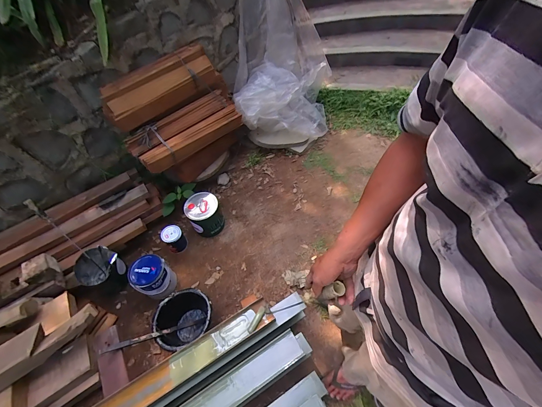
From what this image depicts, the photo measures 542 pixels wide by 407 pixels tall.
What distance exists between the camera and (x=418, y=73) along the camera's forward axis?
2284 mm

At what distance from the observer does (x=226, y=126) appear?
1534 mm

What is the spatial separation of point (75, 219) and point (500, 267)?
5.414 feet

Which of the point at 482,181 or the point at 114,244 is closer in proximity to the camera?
the point at 482,181

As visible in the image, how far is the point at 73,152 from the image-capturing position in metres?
1.449

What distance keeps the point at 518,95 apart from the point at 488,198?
0.070 meters

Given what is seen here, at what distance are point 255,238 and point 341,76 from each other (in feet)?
5.628

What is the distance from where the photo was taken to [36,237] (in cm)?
133.7

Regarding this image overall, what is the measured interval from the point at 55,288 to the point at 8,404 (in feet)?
1.431

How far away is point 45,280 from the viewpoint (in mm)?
1189

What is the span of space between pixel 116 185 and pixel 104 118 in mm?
377

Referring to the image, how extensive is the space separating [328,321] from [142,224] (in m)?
1.097

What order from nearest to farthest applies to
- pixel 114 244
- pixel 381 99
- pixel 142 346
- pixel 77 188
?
pixel 142 346 → pixel 114 244 → pixel 77 188 → pixel 381 99

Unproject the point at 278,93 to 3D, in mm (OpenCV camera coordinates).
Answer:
(49, -752, 1797)

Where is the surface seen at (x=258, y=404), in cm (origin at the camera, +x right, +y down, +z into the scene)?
(-5.0, 79.3, 103.8)

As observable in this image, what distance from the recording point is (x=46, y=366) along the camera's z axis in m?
1.011

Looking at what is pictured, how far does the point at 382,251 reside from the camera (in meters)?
0.391

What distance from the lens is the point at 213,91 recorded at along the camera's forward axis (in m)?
1.545

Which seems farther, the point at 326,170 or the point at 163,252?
the point at 326,170

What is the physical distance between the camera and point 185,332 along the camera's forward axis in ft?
4.021

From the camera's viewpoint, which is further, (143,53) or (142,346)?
(143,53)

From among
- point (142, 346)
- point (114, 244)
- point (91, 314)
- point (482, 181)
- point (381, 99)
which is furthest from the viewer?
point (381, 99)

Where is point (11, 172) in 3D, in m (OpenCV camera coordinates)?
(-1.350, -0.163, 1.363)
